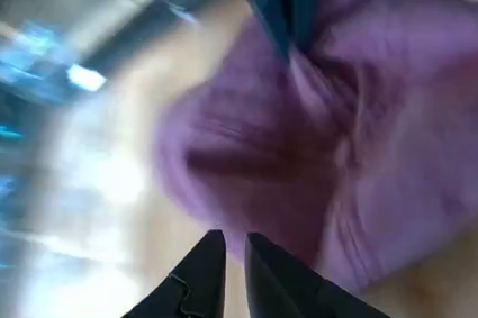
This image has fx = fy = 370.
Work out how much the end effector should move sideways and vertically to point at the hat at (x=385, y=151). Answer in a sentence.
Slide 8.1 centimeters to the right and 0.9 centimeters up.
